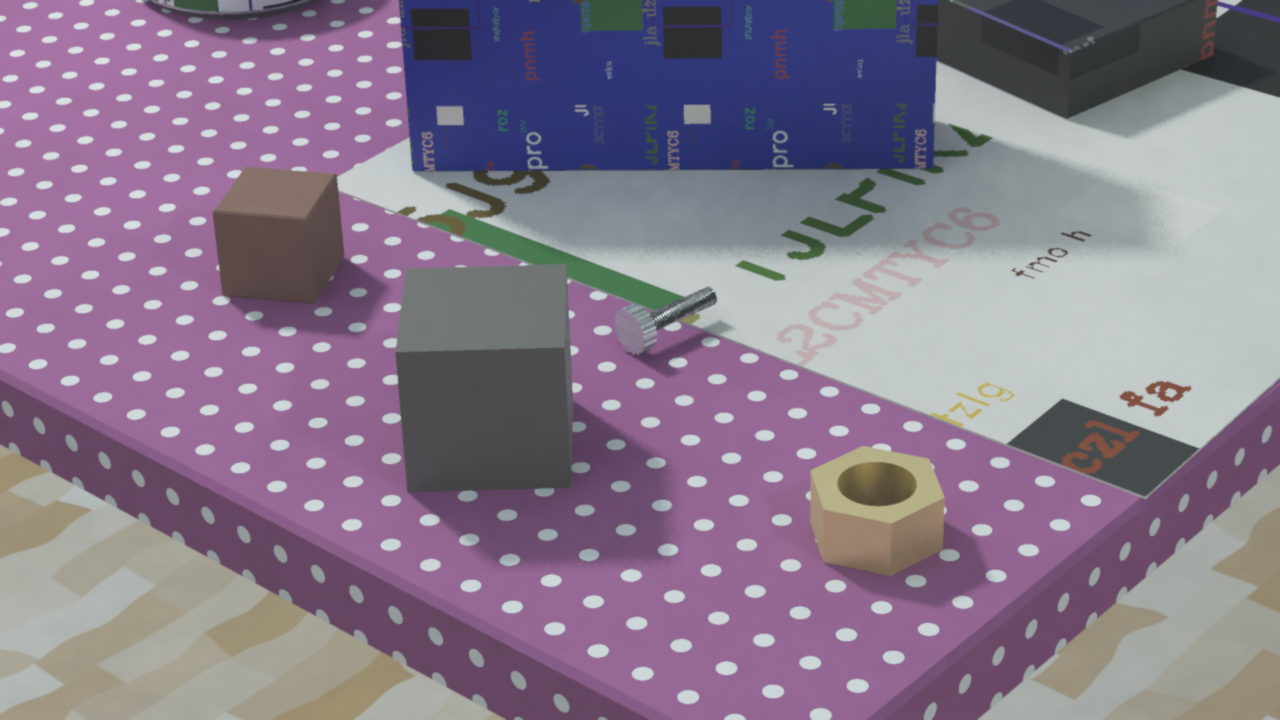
What's the as-the-crow-flies distance from the block at column 485, row 378 to the nut at column 876, row 510 in centimeters? -> 11.1 centimetres
Give me the width of the block at column 485, row 378, please. Report lengths in centimeters. -> 4.6 centimetres
Wider than 5 centimetres? I mean the nut. -> no
Checking: how far is the nut from my camera right now in centimeters? -> 73.7 centimetres
